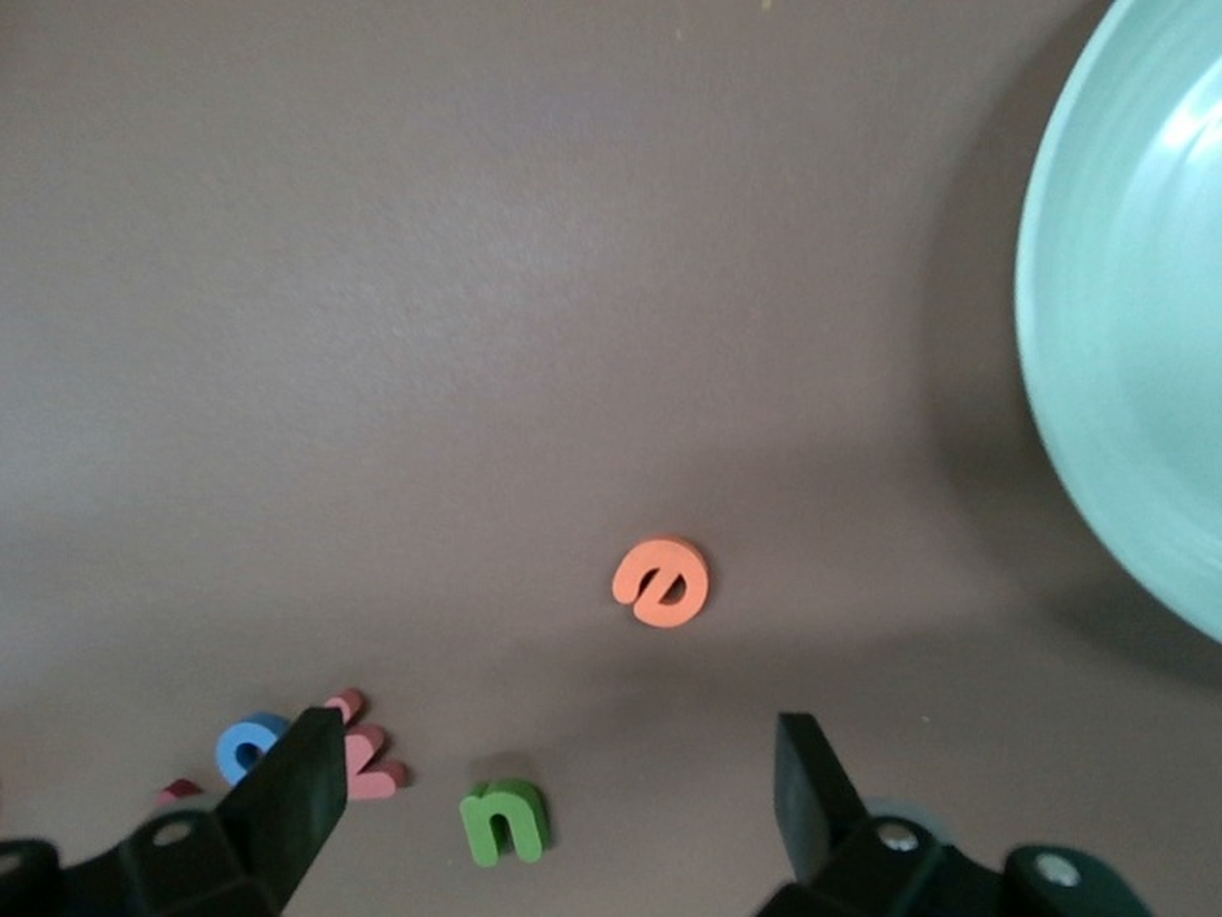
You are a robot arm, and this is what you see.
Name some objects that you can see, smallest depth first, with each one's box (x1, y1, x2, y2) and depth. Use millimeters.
turquoise bowl: [1016, 0, 1222, 640]; 180 mm
orange letter: [613, 537, 708, 629]; 216 mm
green letter n: [460, 779, 550, 867]; 227 mm

